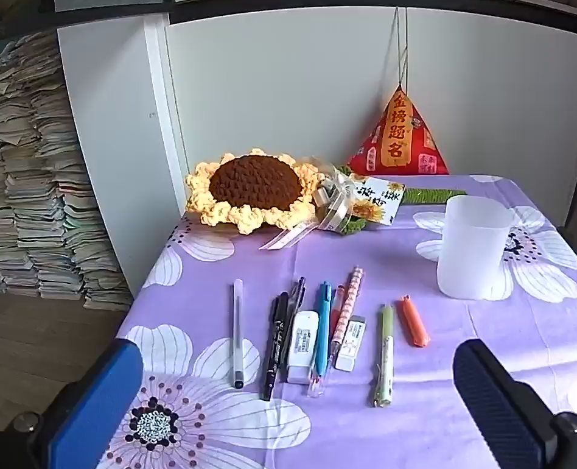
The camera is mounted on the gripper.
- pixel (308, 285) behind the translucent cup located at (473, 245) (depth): 8.5 cm
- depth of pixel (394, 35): 68.5 cm
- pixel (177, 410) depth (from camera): 29.2 cm
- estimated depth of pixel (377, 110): 77.7 cm
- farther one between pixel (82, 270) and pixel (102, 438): Pixel (82, 270)
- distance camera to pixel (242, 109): 79.7 cm
